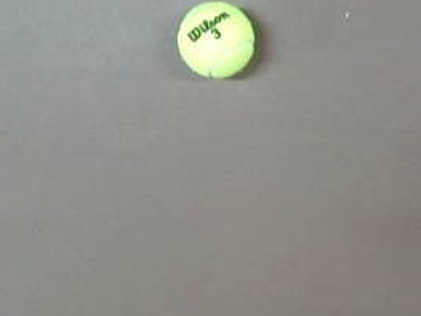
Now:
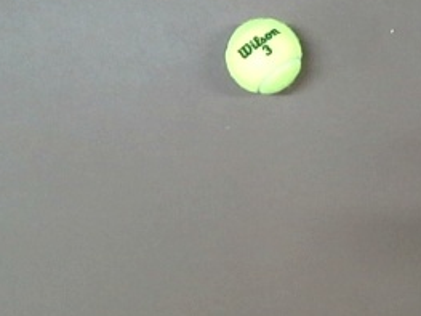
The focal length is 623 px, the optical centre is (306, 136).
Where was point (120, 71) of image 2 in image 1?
[77, 55]
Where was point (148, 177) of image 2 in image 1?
[105, 161]
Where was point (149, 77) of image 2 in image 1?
[106, 62]
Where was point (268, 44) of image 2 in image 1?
[217, 27]
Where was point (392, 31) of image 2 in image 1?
[347, 15]
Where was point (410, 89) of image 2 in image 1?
[365, 73]
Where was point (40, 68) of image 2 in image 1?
out of view
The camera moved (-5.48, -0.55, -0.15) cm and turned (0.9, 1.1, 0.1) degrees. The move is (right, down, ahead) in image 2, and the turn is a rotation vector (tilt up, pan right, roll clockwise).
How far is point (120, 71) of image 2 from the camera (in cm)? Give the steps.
In image 1: (77, 55)
Lens distortion: small
Corrected for the turn = (77, 55) rotated by (-0.9, -1.1, -0.1) degrees = (64, 65)
Disparity in x = 64 - 120 = -56 px
Pixels from centre = 64 - 306 = -242 px
Depth = (focal length · move right - pixels from centre · move ahead) / disparity = (623 · (-5.48) - (-242) · (-0.15)) / (-56) = (-3414.04 - 36.3) / (-56) = -3450.34 / (-56) = 61.6 cm
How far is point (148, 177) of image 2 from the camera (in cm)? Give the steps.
In image 1: (105, 161)
Lens distortion: small
Corrected for the turn = (105, 161) rotated by (-0.9, -1.1, -0.1) degrees = (92, 171)
Disparity in x = 92 - 148 = -56 px
Pixels from centre = 92 - 306 = -214 px
Depth = (focal length · move right - pixels from centre · move ahead) / disparity = (623 · (-5.48) - (-214) · (-0.15)) / (-56) = (-3414.04 - 32.1) / (-56) = -3446.14 / (-56) = 61.5 cm
